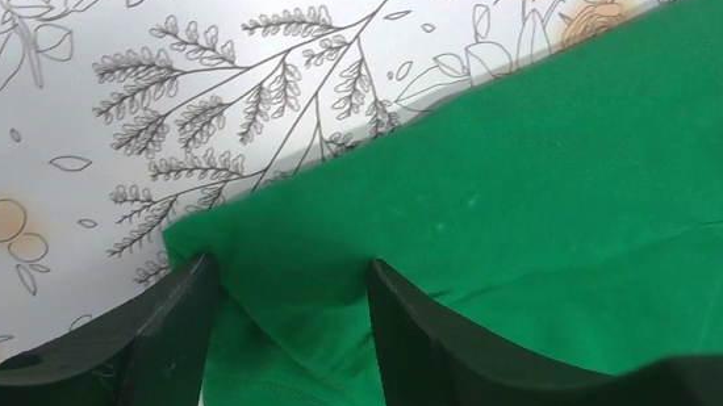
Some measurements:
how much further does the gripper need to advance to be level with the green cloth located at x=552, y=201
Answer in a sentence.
Moving straight along its axis, the tool tip reaches the level of the green cloth located at x=552, y=201 after 24 mm.
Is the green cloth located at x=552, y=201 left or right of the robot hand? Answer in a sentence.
The side of the gripper that the green cloth located at x=552, y=201 is on is the right.
